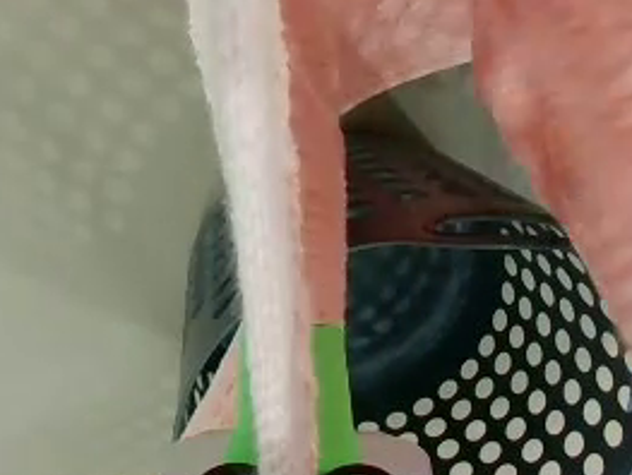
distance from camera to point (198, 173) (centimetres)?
approx. 51.8 centimetres

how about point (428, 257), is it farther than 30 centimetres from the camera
yes

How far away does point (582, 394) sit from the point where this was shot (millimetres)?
approx. 471 millimetres

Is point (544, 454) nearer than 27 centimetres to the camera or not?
no

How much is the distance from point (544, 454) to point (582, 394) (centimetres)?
approx. 4.4 centimetres

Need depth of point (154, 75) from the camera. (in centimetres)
approx. 48.7 centimetres

